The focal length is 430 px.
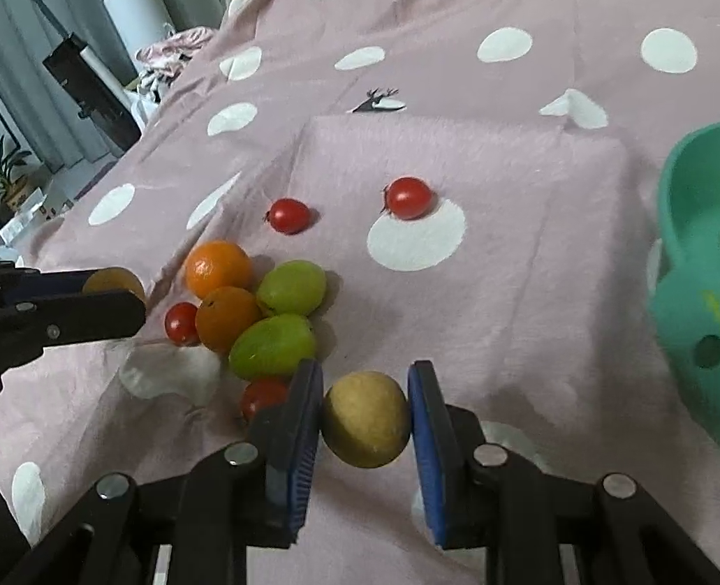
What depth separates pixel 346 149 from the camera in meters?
0.354

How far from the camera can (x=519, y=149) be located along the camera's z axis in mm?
281

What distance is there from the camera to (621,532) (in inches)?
2.09

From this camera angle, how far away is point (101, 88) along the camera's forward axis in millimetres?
1137

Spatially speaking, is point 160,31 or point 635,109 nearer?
point 635,109

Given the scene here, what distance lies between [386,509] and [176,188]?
0.394 meters

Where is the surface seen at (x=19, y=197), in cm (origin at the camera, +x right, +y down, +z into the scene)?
(-178.3, -45.9, 166.4)

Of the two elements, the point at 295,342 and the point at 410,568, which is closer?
the point at 410,568

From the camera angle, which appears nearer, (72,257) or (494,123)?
(494,123)

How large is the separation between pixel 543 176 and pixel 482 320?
12.1cm

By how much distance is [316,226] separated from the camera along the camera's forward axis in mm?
325

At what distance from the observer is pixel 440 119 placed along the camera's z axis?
0.319 m

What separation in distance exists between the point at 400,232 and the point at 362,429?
208 mm

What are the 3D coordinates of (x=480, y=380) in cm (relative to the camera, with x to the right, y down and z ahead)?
(5.8, 4.3, 20.0)

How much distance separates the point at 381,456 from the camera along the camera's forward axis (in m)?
0.104

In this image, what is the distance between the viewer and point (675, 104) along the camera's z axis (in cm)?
29.4

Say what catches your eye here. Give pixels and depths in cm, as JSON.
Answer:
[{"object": "bowl", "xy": [709, 313], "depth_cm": 11.0}, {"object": "potato", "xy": [367, 419], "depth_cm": 10.3}]

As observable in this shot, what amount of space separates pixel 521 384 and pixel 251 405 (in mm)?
131
